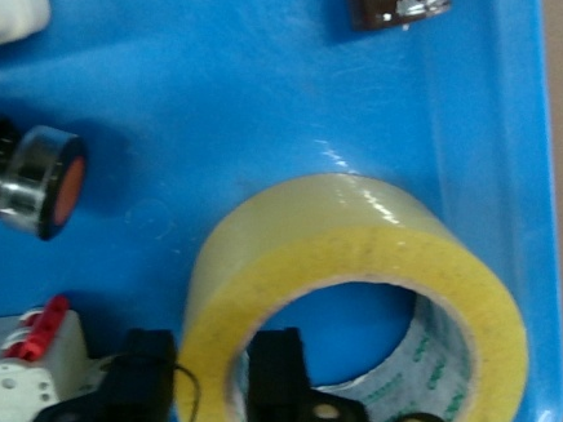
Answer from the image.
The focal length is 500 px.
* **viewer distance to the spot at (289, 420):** 11.7 cm
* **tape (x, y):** (369, 253)
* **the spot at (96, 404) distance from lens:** 10.9 cm
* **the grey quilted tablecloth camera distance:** not in this picture
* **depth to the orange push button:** 14.1 cm
